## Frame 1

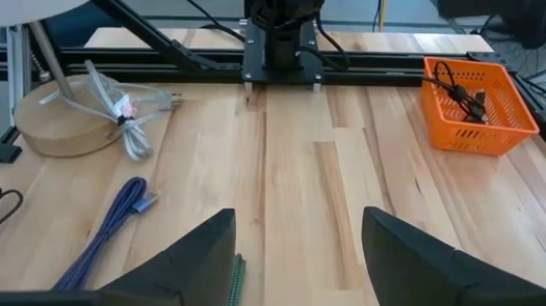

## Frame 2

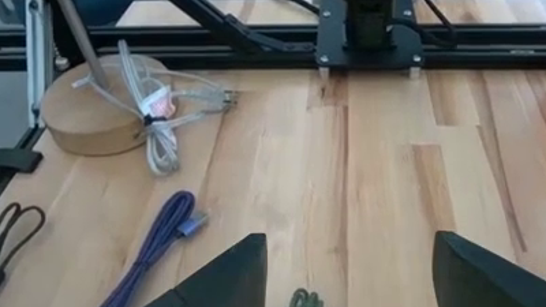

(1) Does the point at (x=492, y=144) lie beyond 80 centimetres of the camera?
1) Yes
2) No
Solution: 2
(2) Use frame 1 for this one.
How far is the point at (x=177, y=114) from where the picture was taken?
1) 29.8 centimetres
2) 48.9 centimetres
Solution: 2
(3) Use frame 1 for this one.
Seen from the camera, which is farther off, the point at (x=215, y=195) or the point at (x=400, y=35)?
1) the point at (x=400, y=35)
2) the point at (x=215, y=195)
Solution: 1
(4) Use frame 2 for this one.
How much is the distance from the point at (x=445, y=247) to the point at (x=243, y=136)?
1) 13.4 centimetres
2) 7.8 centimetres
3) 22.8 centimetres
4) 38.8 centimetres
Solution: 4
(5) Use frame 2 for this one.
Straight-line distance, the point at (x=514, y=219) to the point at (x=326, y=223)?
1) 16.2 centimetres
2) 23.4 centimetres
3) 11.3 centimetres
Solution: 1
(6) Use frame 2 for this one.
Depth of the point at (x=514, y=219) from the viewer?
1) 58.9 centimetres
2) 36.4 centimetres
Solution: 2
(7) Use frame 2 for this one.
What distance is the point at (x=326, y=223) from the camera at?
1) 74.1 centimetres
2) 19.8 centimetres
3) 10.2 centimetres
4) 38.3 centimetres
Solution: 4
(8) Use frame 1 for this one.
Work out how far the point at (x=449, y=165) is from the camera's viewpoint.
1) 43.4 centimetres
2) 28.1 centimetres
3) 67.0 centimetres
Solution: 1
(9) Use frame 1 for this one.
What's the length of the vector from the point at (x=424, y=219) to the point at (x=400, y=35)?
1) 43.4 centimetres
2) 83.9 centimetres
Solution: 1
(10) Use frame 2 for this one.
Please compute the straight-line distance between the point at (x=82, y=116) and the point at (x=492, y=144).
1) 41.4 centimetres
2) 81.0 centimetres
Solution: 1
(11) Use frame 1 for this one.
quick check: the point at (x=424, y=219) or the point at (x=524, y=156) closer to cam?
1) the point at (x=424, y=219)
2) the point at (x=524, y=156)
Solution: 1
